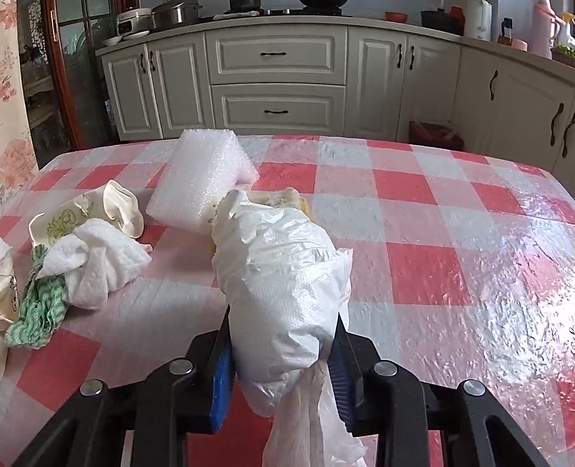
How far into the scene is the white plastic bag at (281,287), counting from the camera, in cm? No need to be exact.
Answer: about 9 cm
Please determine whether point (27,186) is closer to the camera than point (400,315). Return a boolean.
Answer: false
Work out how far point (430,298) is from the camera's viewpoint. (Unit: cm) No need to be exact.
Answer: about 17 cm
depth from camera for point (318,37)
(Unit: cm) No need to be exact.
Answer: about 124 cm
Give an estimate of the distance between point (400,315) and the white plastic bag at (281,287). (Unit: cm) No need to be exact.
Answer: about 11 cm
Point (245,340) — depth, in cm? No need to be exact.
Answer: about 9 cm
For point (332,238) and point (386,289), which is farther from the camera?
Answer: point (332,238)
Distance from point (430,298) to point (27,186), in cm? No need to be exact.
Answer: about 52 cm
